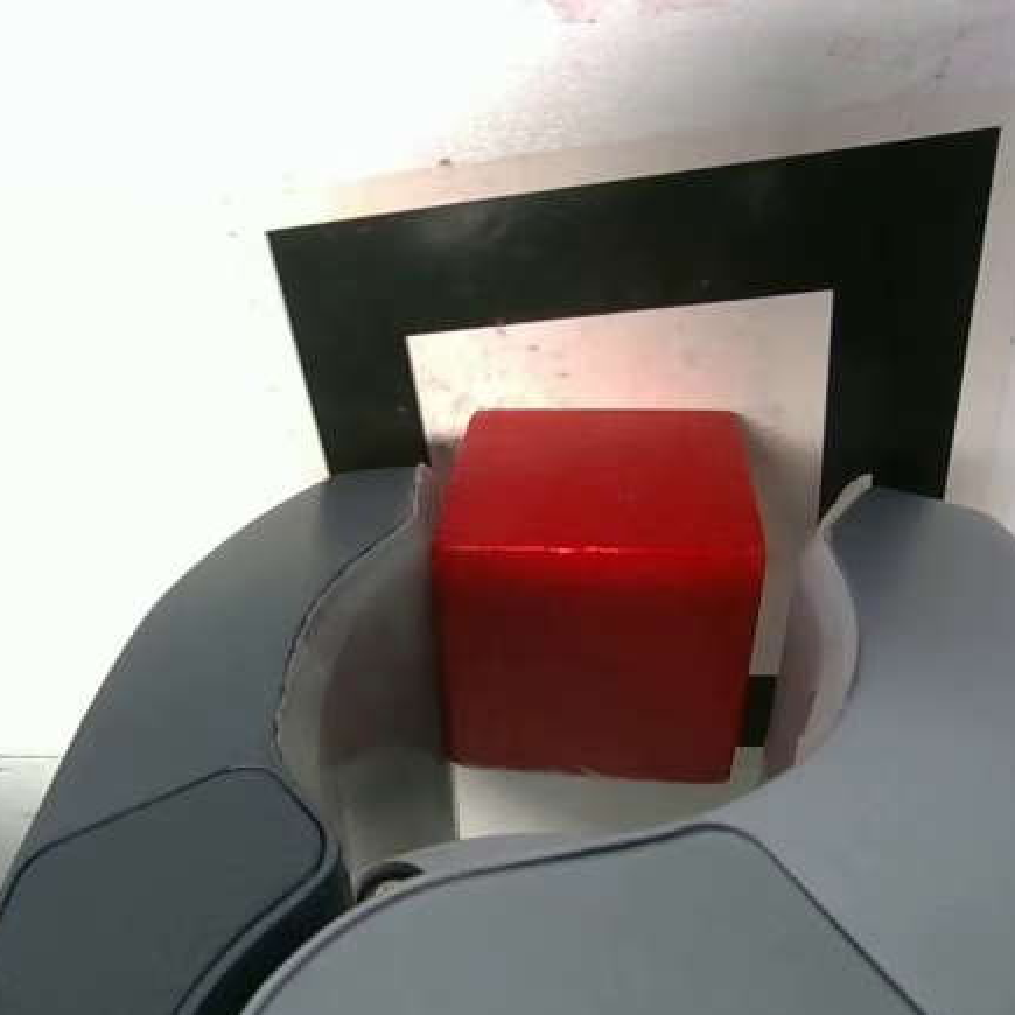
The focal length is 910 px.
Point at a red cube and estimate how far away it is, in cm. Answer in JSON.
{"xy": [600, 535], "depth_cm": 11.0}
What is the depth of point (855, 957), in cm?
5.4
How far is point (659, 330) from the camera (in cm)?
13.3
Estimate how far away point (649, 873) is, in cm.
6.0
